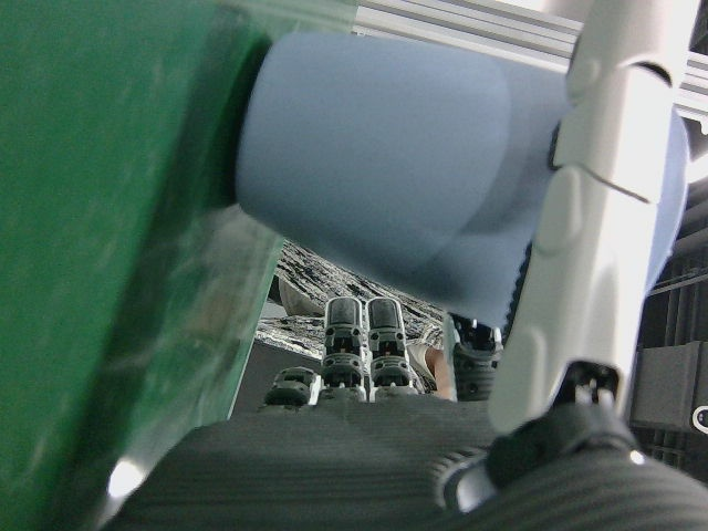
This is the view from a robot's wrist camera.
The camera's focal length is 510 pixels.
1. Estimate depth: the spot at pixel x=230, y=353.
About 23.1 centimetres from the camera.
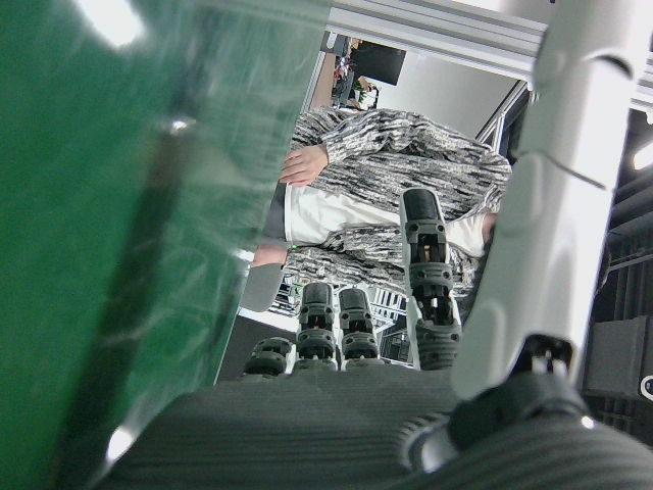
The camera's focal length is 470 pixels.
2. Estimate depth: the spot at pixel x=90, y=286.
About 8.5 centimetres from the camera.
